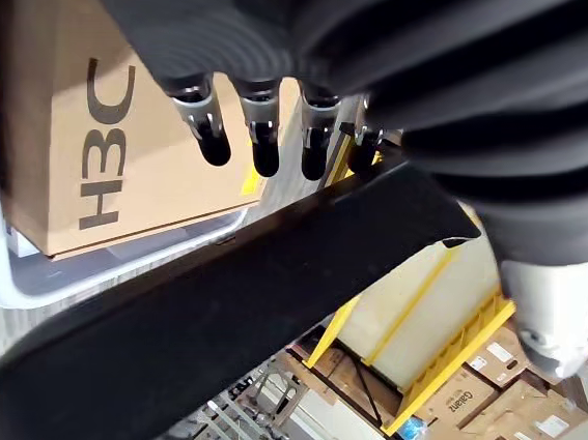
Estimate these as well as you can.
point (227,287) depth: 0.136 m
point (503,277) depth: 0.126 m
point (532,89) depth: 0.064 m
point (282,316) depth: 0.136 m
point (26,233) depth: 0.313 m
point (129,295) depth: 0.129 m
